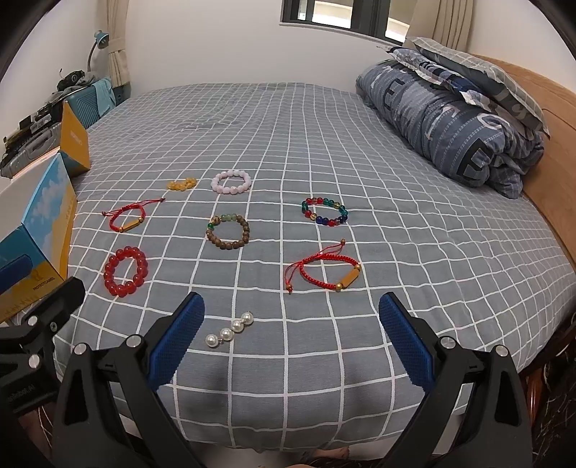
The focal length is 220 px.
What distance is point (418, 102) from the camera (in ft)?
1.836

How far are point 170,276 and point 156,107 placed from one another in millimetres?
1006

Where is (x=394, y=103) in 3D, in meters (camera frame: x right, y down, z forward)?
(0.386, -0.504, 0.683)

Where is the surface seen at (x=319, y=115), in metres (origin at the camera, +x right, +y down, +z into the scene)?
(0.098, -0.468, 0.784)

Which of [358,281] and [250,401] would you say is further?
[358,281]

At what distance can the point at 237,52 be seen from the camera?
34.15 inches

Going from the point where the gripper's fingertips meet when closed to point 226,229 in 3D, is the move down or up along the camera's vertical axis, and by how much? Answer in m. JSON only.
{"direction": "up", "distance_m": 0.043}

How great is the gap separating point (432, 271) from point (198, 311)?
28.7cm

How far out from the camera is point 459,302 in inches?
8.69

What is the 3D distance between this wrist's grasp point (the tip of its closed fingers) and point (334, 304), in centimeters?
10.4

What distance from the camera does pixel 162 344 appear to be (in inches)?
2.52

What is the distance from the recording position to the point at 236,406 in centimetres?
13.5

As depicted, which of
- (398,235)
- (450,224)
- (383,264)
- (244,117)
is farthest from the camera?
(244,117)

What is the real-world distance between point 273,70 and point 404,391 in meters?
1.336

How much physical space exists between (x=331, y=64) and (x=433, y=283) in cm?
120.5

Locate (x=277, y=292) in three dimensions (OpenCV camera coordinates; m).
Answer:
(-0.018, 0.060, 0.223)

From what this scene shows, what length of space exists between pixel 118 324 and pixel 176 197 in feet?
0.715

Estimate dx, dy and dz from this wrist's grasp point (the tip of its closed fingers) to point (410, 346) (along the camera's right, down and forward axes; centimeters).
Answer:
(4.6, 0.9, -5.6)

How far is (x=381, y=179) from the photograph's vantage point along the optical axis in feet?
1.391

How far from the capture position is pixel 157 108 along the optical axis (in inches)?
30.17

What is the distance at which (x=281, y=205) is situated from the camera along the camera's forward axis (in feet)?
1.076

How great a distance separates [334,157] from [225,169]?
248 millimetres

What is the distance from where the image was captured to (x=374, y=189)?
0.389 meters

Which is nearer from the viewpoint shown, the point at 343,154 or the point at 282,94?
the point at 343,154

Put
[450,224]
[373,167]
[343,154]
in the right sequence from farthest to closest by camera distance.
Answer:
[343,154] → [373,167] → [450,224]

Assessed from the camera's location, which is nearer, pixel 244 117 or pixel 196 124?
pixel 196 124

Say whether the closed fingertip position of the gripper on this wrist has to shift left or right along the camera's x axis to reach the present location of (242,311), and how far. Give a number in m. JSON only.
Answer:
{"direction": "left", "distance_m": 0.051}
